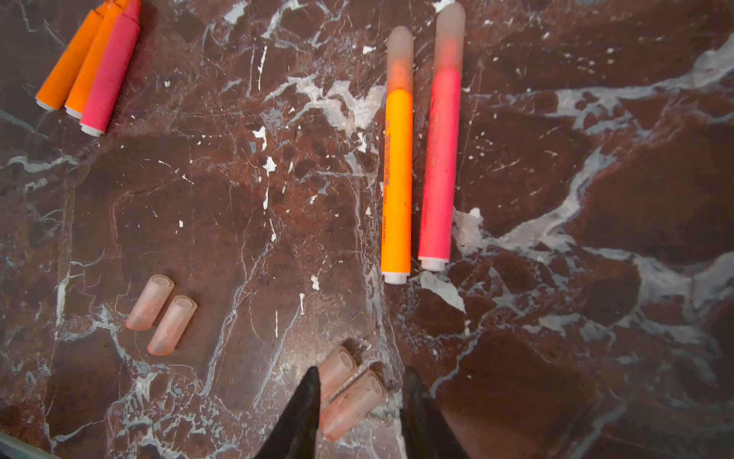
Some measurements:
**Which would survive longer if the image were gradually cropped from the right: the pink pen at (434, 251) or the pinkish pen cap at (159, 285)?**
the pinkish pen cap

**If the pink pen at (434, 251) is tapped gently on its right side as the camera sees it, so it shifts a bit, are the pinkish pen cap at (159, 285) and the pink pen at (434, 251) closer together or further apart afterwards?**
closer together

